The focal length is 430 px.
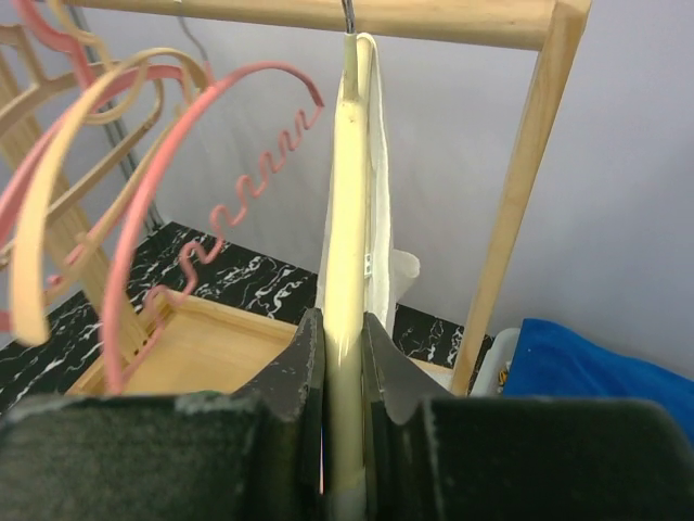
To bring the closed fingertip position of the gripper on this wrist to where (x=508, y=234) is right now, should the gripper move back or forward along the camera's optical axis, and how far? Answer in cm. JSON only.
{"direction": "forward", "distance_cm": 16.4}

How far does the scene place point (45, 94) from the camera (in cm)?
40.8

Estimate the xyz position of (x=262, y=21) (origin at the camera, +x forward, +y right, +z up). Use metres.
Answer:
(0.289, -0.061, 0.167)

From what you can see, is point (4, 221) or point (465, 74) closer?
point (4, 221)

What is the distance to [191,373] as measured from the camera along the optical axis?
0.71 metres

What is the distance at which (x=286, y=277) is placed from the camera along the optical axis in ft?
2.91

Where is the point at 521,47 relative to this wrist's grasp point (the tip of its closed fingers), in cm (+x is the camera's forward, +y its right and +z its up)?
(9.8, 10.2, 14.7)

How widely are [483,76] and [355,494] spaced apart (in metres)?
0.52

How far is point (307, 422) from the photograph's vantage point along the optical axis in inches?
2.55

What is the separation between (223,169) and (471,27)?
65.9cm

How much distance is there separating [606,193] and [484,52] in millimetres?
229

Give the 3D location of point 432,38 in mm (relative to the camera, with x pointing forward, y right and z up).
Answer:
(262, 50, 141)

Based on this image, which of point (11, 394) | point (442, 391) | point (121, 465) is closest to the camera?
point (121, 465)

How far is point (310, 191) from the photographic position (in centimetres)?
75.5

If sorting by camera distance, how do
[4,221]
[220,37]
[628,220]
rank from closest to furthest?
[4,221] < [628,220] < [220,37]

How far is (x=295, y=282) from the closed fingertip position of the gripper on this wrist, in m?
0.74

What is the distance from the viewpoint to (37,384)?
2.290 feet

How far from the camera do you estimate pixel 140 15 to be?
0.68 m

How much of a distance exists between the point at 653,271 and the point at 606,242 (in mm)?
71

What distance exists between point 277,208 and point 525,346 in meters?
0.50

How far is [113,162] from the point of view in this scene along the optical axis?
1.680 ft

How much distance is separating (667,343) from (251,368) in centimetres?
64.1

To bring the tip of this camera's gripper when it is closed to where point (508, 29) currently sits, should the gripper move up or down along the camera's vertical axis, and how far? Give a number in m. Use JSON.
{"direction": "up", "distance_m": 0.154}

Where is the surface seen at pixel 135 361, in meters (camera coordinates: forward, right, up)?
(0.702, -0.360, -0.161)

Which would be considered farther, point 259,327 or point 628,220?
point 259,327

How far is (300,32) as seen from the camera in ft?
1.88
